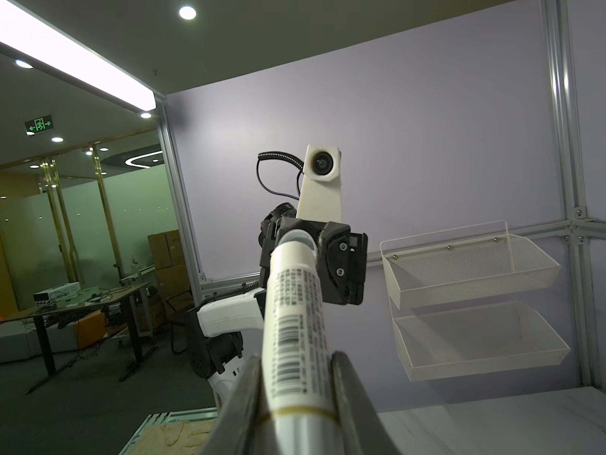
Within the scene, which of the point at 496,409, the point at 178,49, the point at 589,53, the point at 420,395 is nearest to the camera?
the point at 589,53

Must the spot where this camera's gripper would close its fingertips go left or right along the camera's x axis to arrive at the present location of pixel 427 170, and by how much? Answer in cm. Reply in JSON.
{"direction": "right", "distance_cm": 33.7}

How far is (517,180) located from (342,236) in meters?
0.71

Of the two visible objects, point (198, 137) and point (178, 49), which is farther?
point (178, 49)

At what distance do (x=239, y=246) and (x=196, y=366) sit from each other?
33.1cm

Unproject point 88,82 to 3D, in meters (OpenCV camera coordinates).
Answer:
(-0.420, -0.263, 0.476)

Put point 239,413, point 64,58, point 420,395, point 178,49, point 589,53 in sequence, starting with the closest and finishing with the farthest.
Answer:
point 239,413
point 64,58
point 589,53
point 420,395
point 178,49

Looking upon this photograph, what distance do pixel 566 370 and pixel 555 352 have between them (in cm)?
25.8

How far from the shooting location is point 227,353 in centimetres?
49.9

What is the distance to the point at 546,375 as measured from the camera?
733mm

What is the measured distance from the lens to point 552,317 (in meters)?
0.72

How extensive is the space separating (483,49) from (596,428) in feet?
2.80

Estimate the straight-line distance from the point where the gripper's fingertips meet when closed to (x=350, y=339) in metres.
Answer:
0.73

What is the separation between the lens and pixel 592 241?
2.162ft

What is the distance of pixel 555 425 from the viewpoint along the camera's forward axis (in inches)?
24.20

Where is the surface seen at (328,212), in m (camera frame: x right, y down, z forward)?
(0.026, -0.015, 0.264)

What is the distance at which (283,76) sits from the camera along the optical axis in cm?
69.7

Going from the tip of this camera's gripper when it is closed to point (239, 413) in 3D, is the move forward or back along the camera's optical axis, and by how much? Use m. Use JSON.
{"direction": "back", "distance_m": 0.034}

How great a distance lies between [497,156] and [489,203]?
4.49 inches

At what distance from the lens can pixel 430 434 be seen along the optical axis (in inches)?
25.34

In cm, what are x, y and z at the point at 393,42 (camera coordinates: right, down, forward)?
(23.5, -45.3, 66.8)

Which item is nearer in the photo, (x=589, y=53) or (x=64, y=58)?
(x=64, y=58)

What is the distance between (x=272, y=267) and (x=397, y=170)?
66.9 centimetres

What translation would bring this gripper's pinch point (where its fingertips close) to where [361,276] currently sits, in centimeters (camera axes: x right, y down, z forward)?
(5.7, -0.6, 14.8)

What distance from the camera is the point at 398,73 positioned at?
0.68m

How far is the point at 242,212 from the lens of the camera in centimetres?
74.9

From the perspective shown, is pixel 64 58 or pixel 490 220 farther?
pixel 490 220
